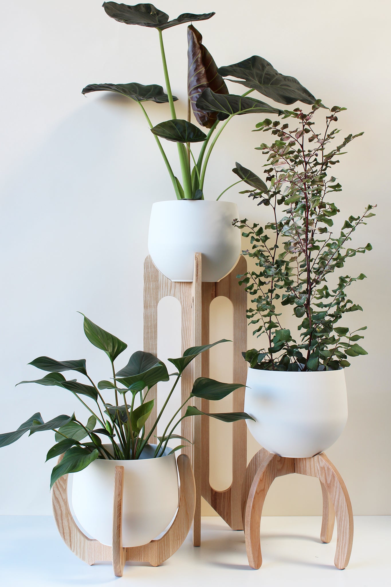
Is the green plant stem @ [174, 118] or is the white ceramic pot @ [136, 499] the farther one from the camera?
The green plant stem.
Work out how far the short wooden plant stand @ [117, 549] is from the camera's viewpoint.
1.14 metres.
In this image, which is closer: the spot at pixel [212, 311] or the light ash wood stand @ [200, 368]?
The light ash wood stand @ [200, 368].
